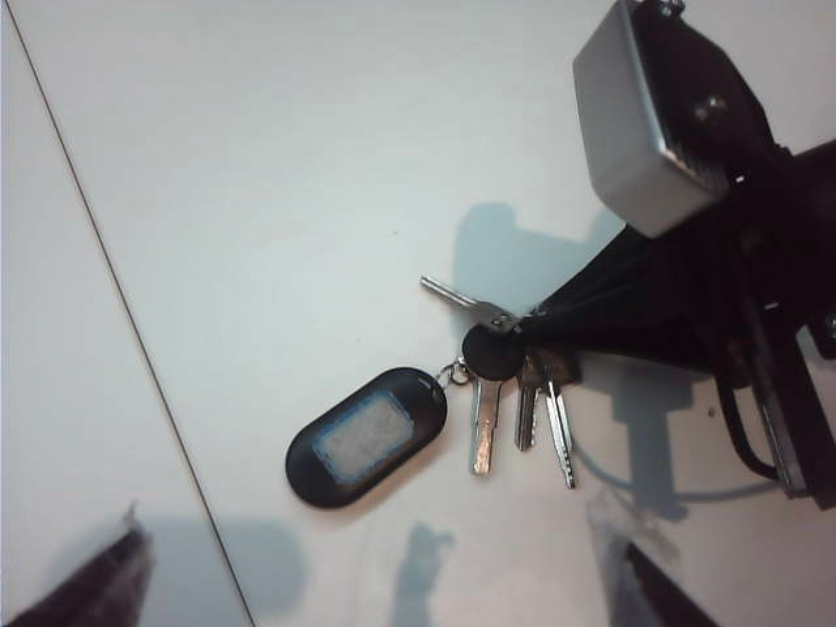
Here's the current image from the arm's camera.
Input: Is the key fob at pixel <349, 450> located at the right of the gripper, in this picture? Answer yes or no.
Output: No
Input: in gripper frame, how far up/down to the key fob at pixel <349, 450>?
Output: Down 0.075 metres
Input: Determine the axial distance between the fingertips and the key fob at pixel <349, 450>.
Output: 0.107 metres
